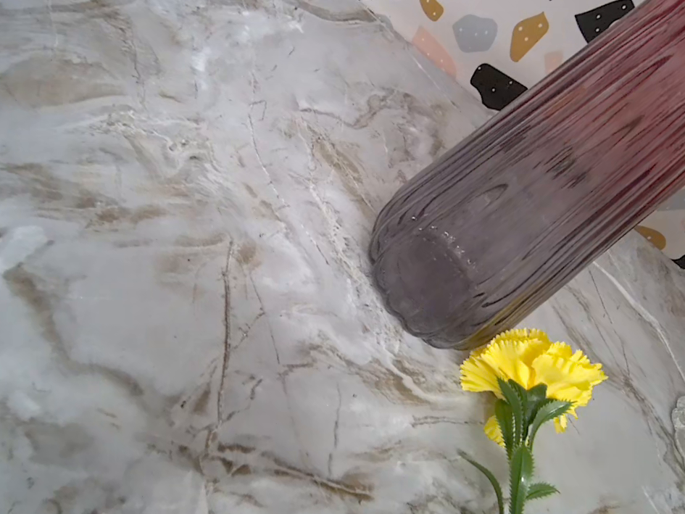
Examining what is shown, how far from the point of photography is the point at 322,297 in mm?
264

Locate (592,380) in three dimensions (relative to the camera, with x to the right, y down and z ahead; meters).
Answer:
(0.127, 0.060, 0.249)

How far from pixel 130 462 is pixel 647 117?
237 mm

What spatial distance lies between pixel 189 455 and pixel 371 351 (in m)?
0.110

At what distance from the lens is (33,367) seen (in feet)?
0.578

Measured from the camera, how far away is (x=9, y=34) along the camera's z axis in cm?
24.3

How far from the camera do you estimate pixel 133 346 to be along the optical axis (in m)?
0.199

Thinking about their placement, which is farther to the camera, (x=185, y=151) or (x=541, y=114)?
(x=185, y=151)

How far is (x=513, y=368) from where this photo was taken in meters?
0.257

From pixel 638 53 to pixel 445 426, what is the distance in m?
0.181

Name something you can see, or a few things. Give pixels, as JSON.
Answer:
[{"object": "purple ribbed glass vase", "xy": [652, 130]}]

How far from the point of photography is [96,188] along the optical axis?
0.226 metres

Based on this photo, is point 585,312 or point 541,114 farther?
point 585,312

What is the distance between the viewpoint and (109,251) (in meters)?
0.215

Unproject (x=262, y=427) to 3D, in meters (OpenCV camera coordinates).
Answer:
(-0.036, 0.072, 0.210)

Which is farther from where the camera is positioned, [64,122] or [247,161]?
[247,161]

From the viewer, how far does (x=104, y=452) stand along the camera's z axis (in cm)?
17.5

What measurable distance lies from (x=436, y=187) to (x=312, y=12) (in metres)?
0.204
